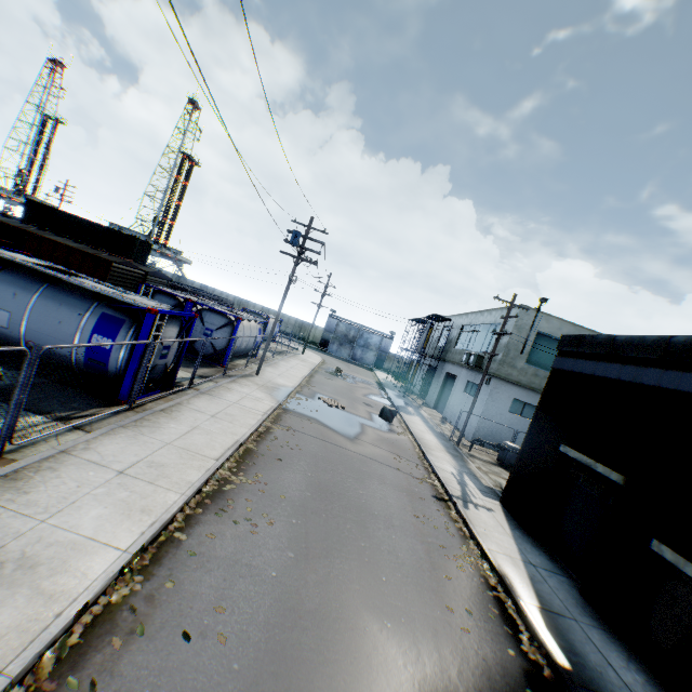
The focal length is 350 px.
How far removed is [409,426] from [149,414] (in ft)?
51.2

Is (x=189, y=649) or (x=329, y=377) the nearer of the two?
(x=189, y=649)

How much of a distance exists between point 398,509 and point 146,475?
7.01 m

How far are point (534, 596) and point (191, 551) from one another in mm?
7838

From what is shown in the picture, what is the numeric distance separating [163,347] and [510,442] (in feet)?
66.8

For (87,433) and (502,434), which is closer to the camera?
(87,433)

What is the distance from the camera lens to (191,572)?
567 cm

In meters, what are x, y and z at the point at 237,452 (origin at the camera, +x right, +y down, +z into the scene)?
(-3.24, 3.18, 10.33)

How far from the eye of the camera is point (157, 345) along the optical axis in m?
11.0

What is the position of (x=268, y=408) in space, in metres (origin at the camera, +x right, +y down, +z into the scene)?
(-3.40, 2.74, 15.23)

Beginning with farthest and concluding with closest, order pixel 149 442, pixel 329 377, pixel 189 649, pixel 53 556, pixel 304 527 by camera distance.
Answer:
pixel 329 377 > pixel 149 442 > pixel 304 527 > pixel 53 556 > pixel 189 649

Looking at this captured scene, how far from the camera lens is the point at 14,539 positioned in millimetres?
4910

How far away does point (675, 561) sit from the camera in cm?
718

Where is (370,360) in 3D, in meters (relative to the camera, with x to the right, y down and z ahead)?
(4.11, 2.46, 58.41)

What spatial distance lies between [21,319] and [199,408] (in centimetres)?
573

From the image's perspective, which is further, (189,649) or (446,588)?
(446,588)

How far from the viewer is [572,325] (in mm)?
23141

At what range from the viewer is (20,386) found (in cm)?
625

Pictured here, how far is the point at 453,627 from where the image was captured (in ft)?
21.5

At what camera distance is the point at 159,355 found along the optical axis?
1141 centimetres

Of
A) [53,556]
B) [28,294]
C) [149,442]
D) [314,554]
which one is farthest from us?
[28,294]

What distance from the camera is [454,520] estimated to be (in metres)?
11.2

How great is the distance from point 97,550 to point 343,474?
7526mm
